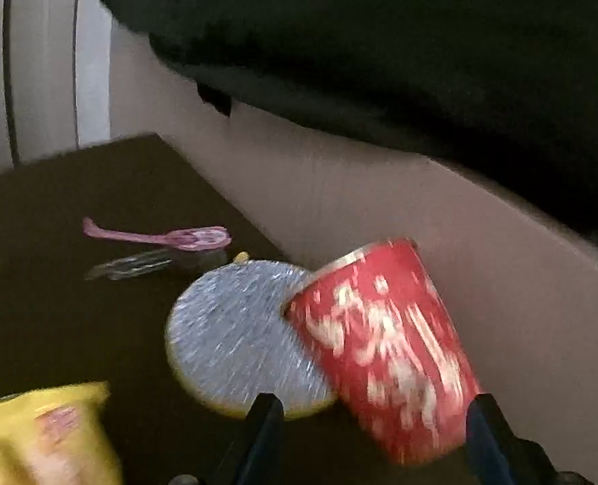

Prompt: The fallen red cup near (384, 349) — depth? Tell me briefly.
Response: Depth: 6.0 inches.

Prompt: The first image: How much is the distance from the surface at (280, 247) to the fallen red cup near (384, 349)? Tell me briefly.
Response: 6.4 inches or so.

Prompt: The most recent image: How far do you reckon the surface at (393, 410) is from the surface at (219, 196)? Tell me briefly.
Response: Just about 9.8 inches.

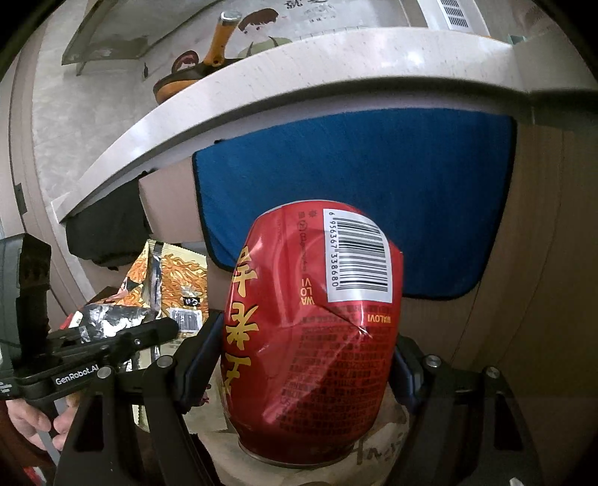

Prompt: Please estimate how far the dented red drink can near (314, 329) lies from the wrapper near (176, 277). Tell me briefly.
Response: Best guess: 6.0 inches.

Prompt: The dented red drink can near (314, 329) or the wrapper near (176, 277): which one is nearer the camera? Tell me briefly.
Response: Going with the dented red drink can.

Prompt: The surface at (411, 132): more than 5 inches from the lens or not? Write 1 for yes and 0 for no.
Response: 1

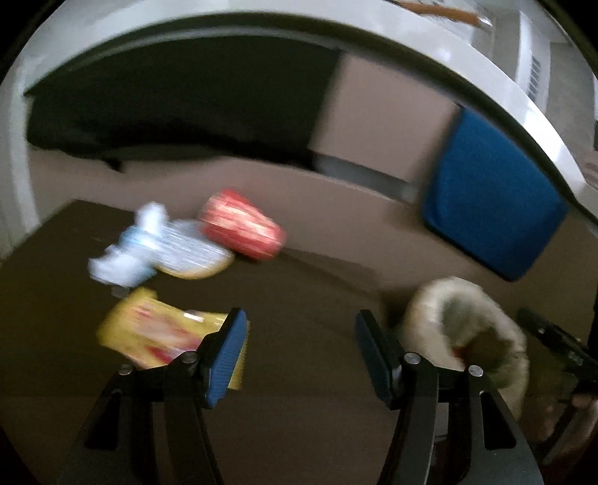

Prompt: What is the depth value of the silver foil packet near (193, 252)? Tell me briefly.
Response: Roughly 9.8 inches.

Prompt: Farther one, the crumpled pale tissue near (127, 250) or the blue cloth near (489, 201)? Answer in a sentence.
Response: The blue cloth is further away.

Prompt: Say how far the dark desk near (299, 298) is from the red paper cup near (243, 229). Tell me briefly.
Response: About 3.9 inches.

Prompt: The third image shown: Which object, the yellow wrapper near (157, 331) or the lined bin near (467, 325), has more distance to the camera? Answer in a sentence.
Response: The lined bin is deeper.

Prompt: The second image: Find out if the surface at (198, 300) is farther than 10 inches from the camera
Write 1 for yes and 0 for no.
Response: 0

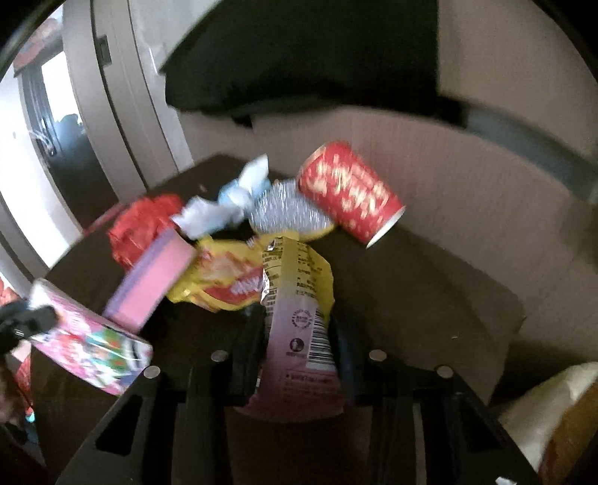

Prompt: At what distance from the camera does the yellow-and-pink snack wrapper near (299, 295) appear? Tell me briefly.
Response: 4.0 inches.

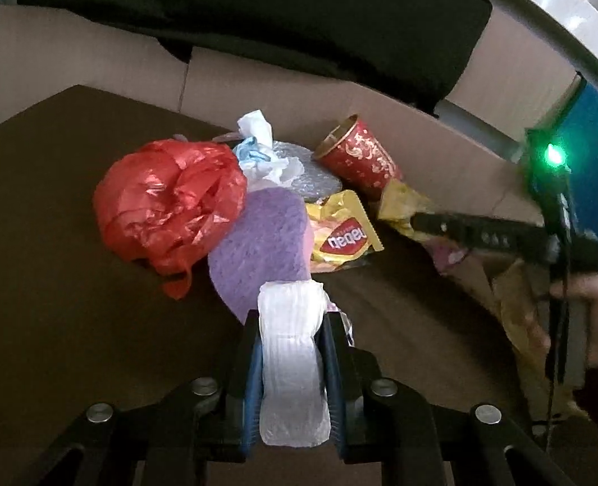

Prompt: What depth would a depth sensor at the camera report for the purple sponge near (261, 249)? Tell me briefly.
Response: Roughly 8.1 inches from the viewpoint.

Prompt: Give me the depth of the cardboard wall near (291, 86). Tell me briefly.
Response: Maybe 14.4 inches.

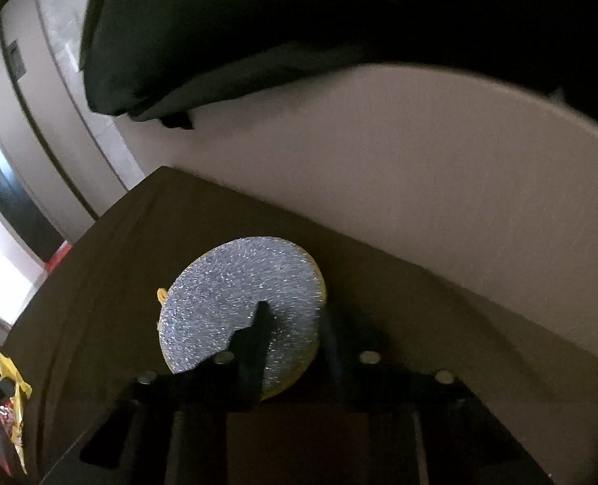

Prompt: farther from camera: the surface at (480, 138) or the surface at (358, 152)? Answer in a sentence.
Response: The surface at (358, 152) sits farther back.

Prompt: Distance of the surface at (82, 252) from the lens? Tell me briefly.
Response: Close to 9.8 inches.

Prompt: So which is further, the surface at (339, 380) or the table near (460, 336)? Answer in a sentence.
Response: That would be the table near (460, 336).

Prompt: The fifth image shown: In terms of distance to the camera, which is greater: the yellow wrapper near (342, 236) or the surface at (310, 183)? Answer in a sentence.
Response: That would be the surface at (310, 183).

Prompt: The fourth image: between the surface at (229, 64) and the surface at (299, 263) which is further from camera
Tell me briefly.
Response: Looks like the surface at (229, 64).

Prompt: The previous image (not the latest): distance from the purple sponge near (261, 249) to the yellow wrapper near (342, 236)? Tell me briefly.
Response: Looks like 4.0 inches.

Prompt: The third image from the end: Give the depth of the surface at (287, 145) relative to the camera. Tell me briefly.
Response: 11.4 inches, roughly.

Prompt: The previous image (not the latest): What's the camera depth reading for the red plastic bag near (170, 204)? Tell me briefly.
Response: Approximately 7.4 inches.

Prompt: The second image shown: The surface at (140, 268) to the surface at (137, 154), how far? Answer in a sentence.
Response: That's roughly 8.7 inches.

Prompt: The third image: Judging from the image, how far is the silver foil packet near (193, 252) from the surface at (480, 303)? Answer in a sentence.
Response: My estimate is 17.2 inches.

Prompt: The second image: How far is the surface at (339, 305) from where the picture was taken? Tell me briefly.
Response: Roughly 3.1 inches from the viewpoint.

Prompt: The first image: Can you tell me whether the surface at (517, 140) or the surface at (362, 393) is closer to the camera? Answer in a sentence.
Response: It looks like the surface at (517, 140) is nearer.

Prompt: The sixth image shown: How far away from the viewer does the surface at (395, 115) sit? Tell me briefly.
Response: Approximately 3.7 inches.

